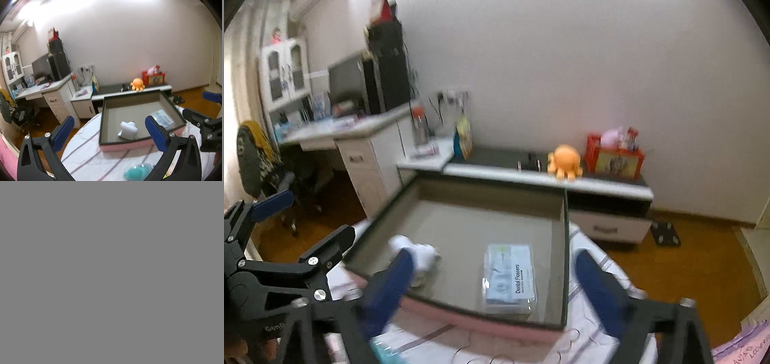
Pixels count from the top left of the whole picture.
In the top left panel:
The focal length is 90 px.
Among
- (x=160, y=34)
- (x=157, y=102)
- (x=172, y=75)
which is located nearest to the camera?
(x=157, y=102)

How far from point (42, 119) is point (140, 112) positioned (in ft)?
6.65

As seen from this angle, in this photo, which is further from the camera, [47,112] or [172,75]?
[47,112]

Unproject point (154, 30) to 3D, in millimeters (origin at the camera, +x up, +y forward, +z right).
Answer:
(965, 954, 728)

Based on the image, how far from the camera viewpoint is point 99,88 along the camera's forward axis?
52.30 inches

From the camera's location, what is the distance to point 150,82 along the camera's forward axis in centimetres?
113.5

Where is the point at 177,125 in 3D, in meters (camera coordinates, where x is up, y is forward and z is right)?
(-0.117, 0.208, 0.240)

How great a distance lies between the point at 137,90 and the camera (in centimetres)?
108.1

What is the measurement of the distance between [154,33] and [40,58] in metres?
1.89

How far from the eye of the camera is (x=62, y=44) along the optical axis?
1.07m

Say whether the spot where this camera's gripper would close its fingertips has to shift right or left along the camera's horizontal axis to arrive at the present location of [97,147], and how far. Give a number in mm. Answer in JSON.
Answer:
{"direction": "left", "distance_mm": 36}

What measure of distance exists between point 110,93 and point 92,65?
52.7 centimetres

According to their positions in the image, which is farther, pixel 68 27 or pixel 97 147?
pixel 68 27

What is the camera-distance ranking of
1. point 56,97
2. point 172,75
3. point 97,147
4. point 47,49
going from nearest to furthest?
point 97,147
point 56,97
point 47,49
point 172,75

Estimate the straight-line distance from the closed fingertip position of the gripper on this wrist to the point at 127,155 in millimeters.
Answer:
168

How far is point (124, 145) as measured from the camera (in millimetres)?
193

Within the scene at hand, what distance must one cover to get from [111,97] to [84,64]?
104.1cm

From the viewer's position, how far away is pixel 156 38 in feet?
3.31

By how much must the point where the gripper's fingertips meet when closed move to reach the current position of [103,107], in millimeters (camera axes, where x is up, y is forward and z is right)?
(-28, 201, -22)

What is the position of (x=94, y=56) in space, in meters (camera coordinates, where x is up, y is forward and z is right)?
(0.516, 1.191, -0.205)

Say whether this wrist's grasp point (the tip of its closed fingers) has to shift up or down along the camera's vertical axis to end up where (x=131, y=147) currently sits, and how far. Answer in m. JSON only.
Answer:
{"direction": "down", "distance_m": 0.124}

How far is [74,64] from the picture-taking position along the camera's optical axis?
1239 millimetres

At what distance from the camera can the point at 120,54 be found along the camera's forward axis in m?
1.17

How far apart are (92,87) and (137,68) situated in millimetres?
759

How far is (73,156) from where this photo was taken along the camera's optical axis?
0.20m

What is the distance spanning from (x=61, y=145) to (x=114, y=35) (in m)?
1.30

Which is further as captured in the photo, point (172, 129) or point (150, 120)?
point (172, 129)
